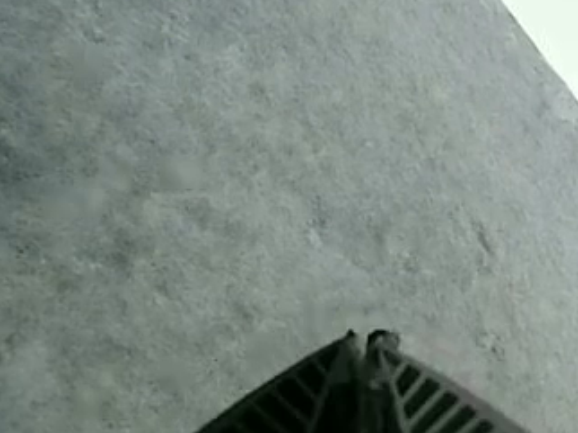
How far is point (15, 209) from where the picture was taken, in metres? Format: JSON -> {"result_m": 0.202}
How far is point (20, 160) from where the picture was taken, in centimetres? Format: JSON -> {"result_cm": 20.8}
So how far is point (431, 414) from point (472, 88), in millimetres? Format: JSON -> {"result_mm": 293}
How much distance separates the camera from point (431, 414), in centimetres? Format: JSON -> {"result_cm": 11.2}
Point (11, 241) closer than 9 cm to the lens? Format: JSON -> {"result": false}
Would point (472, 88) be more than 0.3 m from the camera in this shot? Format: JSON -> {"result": true}
